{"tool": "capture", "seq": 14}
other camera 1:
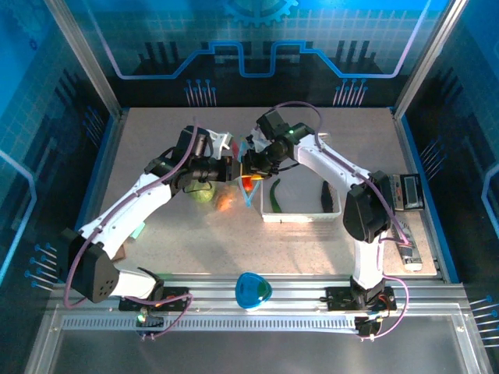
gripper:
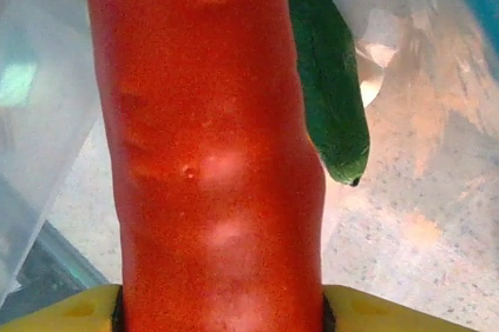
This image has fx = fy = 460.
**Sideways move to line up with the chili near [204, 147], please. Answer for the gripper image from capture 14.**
Left 0.3 cm.

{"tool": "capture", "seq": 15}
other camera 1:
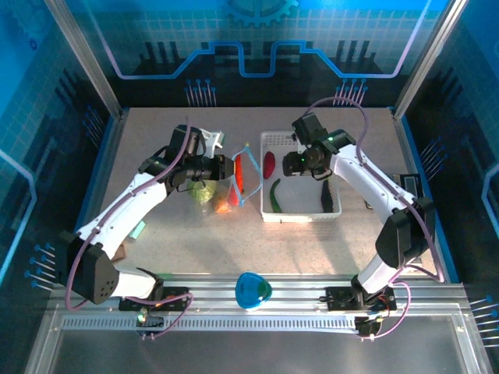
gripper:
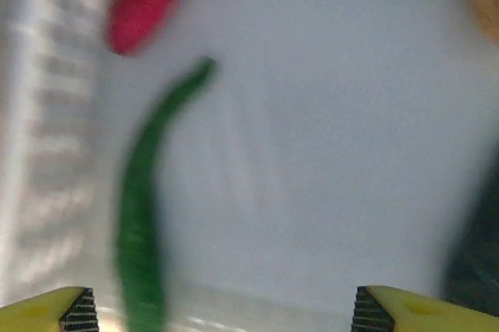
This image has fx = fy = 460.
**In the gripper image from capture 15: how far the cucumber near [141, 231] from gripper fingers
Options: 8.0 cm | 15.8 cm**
15.8 cm

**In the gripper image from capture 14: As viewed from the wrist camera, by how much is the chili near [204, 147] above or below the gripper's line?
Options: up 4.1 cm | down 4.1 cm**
up 4.1 cm

